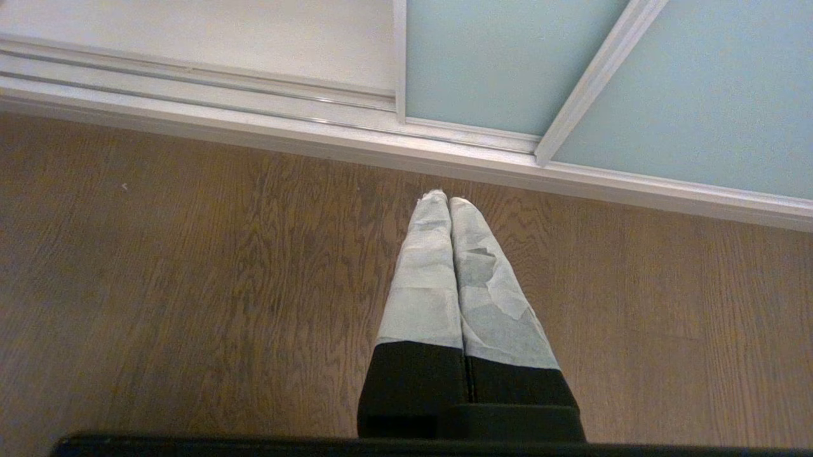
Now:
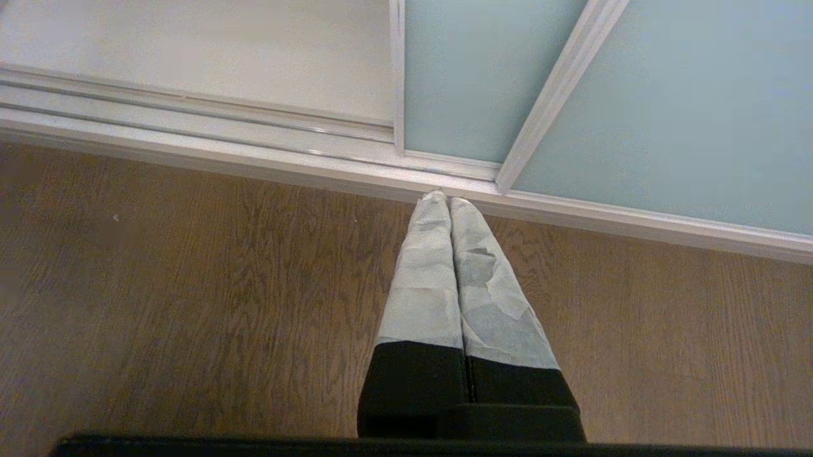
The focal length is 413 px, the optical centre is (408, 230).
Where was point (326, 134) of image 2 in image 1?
[330, 104]
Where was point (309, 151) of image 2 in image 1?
[313, 119]
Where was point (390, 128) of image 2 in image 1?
[392, 98]
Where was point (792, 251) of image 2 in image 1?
[783, 216]
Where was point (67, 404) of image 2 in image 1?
[78, 364]
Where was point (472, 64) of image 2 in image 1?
[471, 20]
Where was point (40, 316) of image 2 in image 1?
[50, 280]
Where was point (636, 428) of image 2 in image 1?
[631, 386]
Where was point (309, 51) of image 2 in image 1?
[312, 23]
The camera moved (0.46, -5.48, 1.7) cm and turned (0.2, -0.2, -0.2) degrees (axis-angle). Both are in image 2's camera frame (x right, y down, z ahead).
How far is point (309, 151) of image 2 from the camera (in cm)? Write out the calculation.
Same point in image 1: (313, 119)
Lens distortion: small
With the camera's turn undone = (313, 119) rotated by (-0.2, 0.2, 0.2) degrees = (315, 120)
Disparity in y = 120 - 151 = -31 px
Pixels from centre = 120 - 230 = -110 px
Depth = (focal length × move down - pixels from centre × move ahead) / disparity = (413 × (-5.48) - (-110) × 1.7) / (-31) = (-2263.24 - (-187)) / (-31) = -2076.24 / (-31) = 67.0 cm
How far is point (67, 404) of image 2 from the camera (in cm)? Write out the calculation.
Same point in image 1: (78, 364)
Lens distortion: small
With the camera's turn undone = (78, 364) rotated by (-0.2, 0.2, 0.2) degrees = (80, 364)
Disparity in y = 364 - 404 = -40 px
Pixels from centre = 364 - 230 = 134 px
Depth = (focal length × move down - pixels from centre × move ahead) / disparity = (413 × (-5.48) - 134 × 1.7) / (-40) = (-2263.24 - 227.8) / (-40) = -2491.04 / (-40) = 62.3 cm
